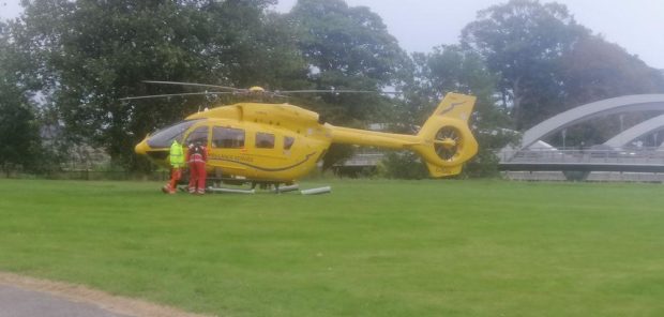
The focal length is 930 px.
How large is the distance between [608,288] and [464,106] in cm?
1829

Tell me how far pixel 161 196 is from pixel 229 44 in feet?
59.8

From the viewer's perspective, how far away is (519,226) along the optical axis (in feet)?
54.7

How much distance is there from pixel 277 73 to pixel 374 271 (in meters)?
31.6

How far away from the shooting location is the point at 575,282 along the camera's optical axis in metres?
10.8

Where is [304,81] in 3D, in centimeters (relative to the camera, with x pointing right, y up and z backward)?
(-149, 419, -5097)

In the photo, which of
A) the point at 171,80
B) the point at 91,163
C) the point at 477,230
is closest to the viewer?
the point at 477,230

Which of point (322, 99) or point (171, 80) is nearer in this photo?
point (171, 80)

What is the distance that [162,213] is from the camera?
18.2 metres

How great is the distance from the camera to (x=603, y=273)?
1135 centimetres

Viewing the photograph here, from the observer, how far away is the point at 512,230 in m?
15.9

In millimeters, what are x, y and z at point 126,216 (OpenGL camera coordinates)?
(-3830, -1090, -17406)

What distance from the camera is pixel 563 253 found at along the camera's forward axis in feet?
43.0

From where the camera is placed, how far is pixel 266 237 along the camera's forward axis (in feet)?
48.0

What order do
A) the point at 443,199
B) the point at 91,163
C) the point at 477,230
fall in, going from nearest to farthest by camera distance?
the point at 477,230
the point at 443,199
the point at 91,163

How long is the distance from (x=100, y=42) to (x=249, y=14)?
6546 mm

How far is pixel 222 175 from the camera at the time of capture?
24.6 metres

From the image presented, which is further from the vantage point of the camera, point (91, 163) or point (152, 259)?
point (91, 163)

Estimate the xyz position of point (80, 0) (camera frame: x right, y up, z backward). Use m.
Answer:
(-10.40, 6.54, -38.59)

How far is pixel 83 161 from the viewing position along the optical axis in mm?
47406

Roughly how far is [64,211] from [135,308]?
365 inches

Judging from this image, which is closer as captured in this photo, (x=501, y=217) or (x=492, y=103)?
(x=501, y=217)

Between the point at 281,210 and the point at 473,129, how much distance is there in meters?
31.1
